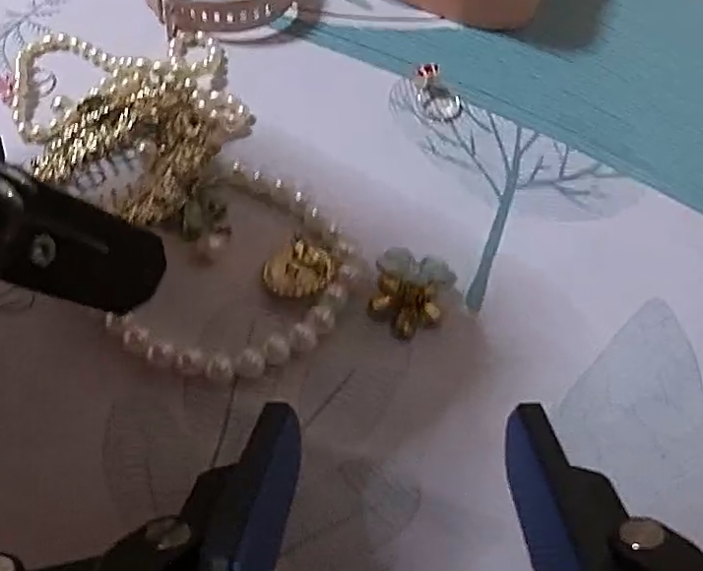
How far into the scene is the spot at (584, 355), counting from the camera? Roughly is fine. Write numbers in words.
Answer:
One hundred sixty millimetres
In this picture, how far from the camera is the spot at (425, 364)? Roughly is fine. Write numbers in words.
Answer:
One hundred fifty-four millimetres
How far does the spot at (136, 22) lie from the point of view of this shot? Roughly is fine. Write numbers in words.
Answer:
Two hundred eighteen millimetres
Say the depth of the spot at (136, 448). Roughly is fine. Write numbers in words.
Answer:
One hundred thirty-two millimetres
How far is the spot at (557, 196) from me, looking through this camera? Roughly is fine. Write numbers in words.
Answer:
One hundred ninety-two millimetres
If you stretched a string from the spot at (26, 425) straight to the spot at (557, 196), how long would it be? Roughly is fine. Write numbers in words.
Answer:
One hundred seventy-four millimetres
